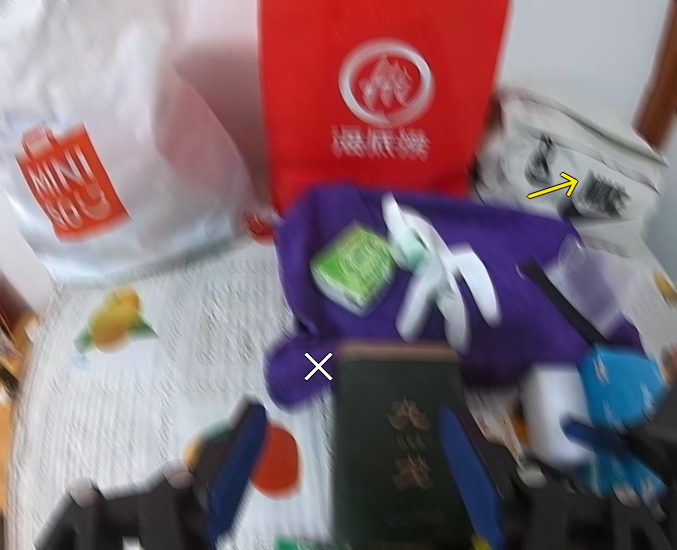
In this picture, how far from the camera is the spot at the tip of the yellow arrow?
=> 35.5 cm
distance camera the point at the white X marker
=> 21.7 cm
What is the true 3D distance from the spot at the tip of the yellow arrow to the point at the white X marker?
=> 38.8 cm
